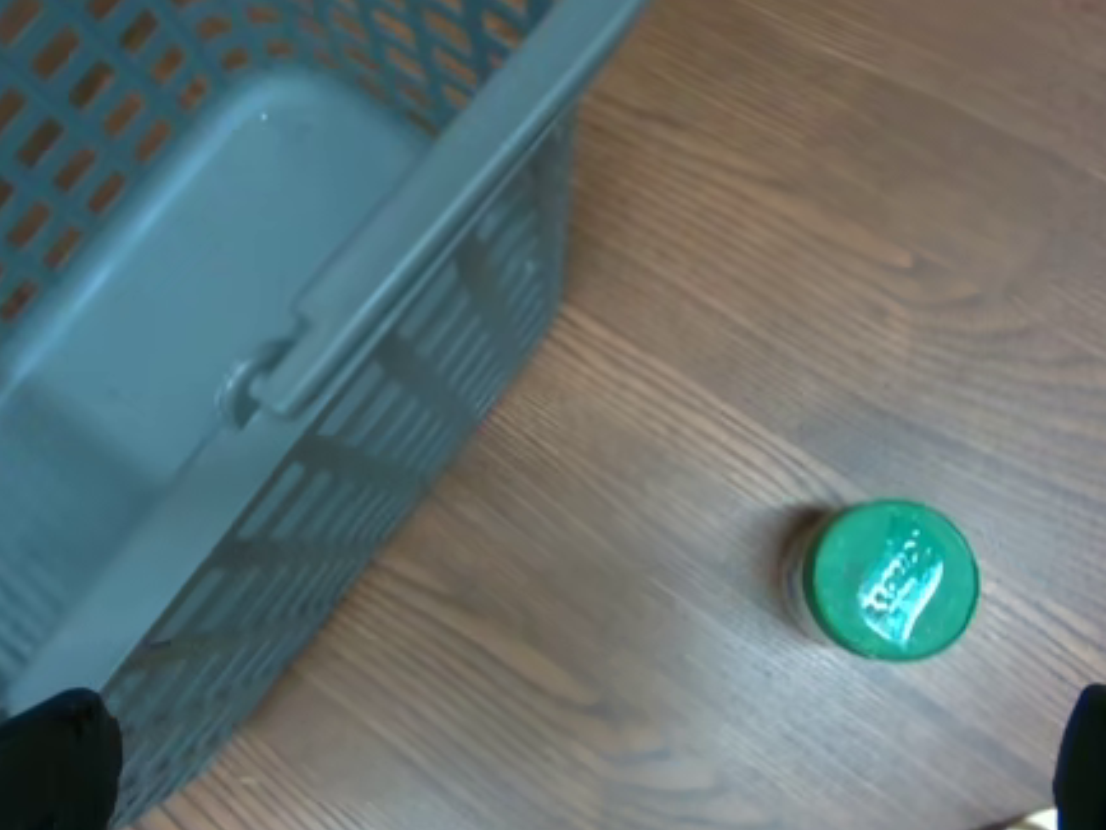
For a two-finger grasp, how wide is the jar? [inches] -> 2.8
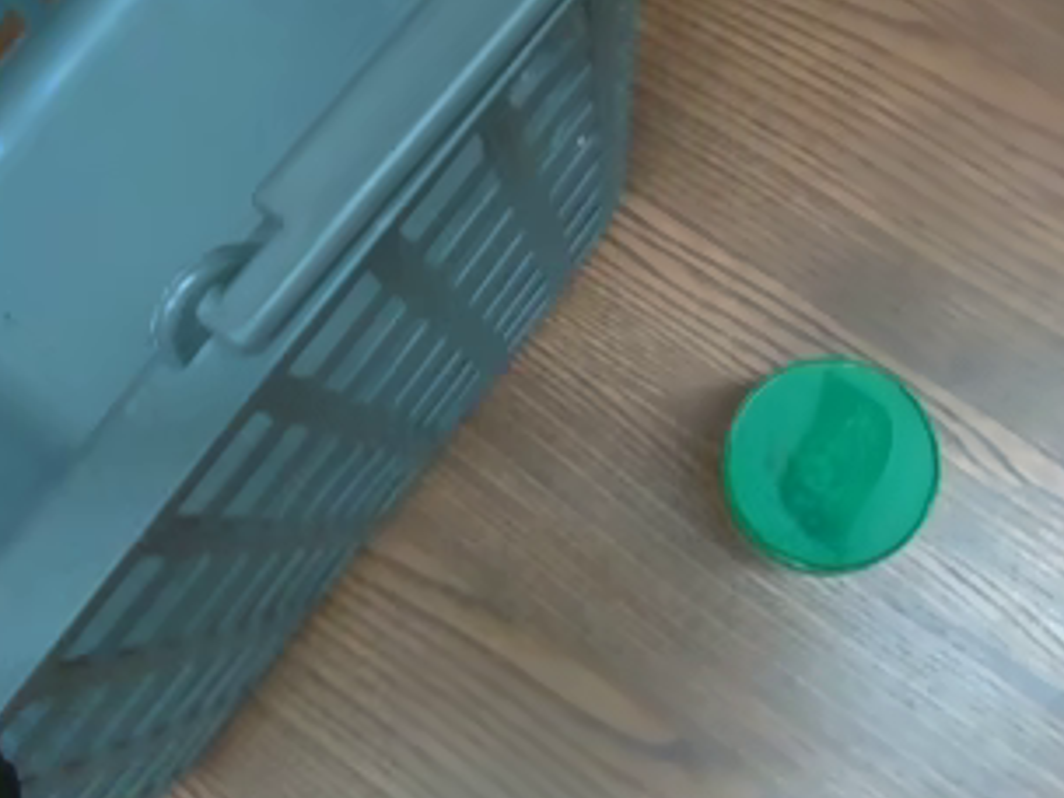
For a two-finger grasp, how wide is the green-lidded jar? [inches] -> 2.6
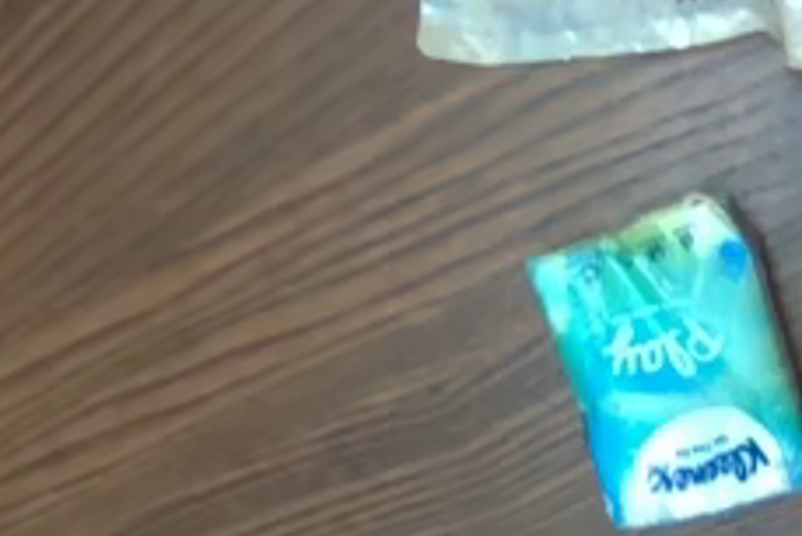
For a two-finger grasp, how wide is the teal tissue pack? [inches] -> 2.0
